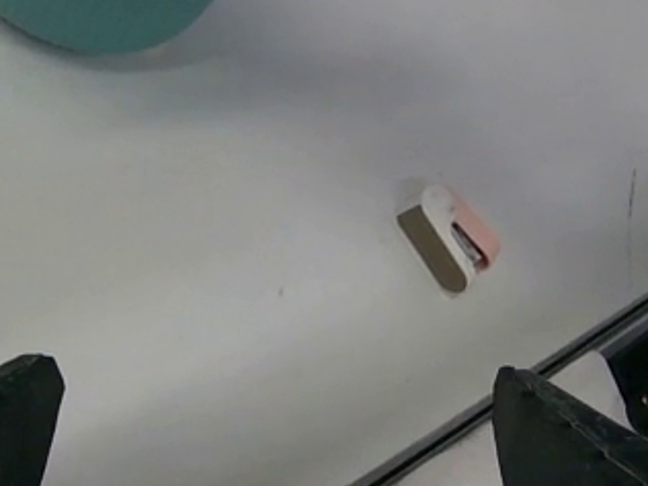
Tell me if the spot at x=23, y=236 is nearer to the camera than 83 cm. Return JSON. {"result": true}
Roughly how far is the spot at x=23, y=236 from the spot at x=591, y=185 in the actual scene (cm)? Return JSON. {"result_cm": 40.3}
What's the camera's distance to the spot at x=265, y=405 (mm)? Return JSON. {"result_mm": 414}
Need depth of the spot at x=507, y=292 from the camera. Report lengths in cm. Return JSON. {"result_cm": 52.4}
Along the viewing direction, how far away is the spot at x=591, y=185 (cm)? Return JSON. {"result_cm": 59.3}
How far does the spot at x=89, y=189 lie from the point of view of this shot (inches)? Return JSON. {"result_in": 15.6}
